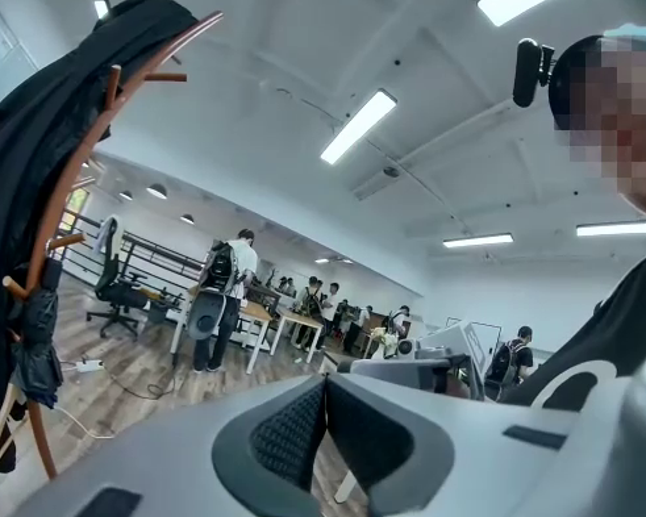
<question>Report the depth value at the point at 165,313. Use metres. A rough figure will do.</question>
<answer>2.4</answer>
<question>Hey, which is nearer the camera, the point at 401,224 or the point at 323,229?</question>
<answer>point at 323,229</answer>
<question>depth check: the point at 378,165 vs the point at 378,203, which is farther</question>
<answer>point at 378,203</answer>
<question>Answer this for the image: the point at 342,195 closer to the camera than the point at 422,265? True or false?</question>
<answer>True</answer>
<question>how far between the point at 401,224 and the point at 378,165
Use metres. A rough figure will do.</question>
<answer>1.7</answer>
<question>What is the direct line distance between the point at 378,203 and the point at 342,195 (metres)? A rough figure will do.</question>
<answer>0.8</answer>
